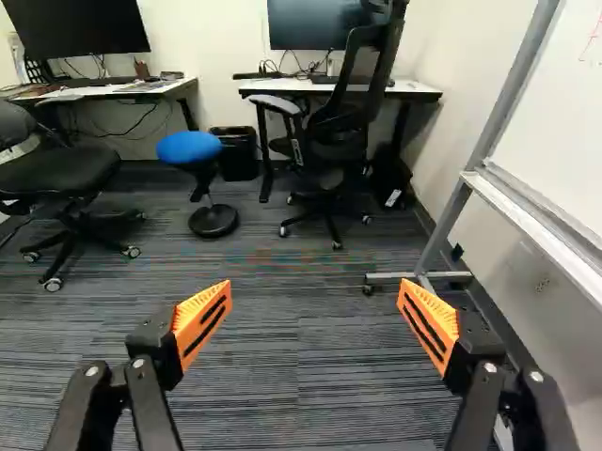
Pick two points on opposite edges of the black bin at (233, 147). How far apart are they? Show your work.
Real size ≈ 44.7 cm
Edges: (232, 127), (236, 180)
Apparent size = √((236 − 232)² + (180 − 127)²) = 53 px
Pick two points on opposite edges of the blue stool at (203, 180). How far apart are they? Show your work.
Real size ≈ 62.3 cm
Edges: (181, 131), (227, 233)
Apparent size = √((227 − 181)² + (233 − 131)²) = 112 px
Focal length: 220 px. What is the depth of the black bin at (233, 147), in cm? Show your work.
Distance from the camera = focal length × real size / apparent size = 220 × 44.7 / 53 = 185.5 cm
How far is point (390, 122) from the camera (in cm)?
193.5
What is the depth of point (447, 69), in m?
1.360
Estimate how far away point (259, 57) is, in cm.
165.2
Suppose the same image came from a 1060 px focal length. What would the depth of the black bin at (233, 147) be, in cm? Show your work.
Distance from the camera = focal length × real size / apparent size = 1060 × 44.7 / 53 = 894.0 cm
